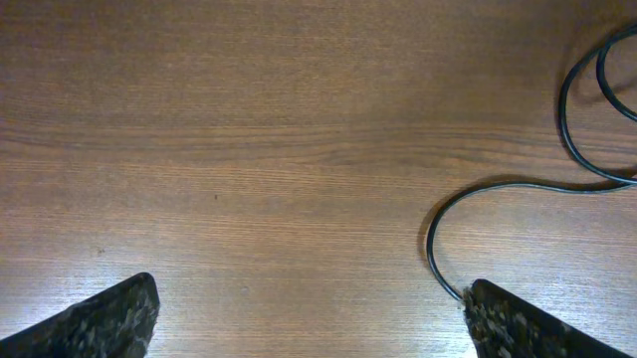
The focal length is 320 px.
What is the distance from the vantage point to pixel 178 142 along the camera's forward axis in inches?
11.85

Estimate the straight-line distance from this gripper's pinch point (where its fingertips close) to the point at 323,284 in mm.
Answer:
224

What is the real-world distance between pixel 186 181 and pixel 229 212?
0.049 m

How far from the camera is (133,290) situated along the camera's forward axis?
3.21 inches

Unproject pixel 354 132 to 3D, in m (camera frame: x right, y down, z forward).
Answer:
(0.033, -0.044, 0.302)

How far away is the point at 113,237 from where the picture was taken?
0.305 meters

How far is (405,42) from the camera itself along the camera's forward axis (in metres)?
0.299

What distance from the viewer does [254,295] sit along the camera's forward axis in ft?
1.013

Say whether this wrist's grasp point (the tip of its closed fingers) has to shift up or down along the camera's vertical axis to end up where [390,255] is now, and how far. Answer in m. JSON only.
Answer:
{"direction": "down", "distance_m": 0.038}

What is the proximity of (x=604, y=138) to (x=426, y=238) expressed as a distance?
7.64 inches

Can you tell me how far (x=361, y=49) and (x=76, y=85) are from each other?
0.268 metres

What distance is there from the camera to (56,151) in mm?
300

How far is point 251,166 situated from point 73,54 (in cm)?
19.5

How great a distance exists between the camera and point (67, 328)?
0.203 ft

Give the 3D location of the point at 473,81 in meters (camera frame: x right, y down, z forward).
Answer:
(0.144, -0.092, 0.301)

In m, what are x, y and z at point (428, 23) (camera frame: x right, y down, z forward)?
(0.102, -0.145, 0.299)

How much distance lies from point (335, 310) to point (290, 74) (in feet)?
0.749

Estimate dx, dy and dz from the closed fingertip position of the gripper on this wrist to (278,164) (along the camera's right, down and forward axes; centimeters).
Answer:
(-3.7, -4.8, 20.8)

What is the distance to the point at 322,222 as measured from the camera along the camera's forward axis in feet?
1.004

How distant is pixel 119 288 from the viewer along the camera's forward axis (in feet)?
0.258

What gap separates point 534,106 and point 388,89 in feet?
0.459

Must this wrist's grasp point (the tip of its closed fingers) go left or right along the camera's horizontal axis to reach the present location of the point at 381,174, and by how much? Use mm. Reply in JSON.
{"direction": "right", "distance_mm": 60}
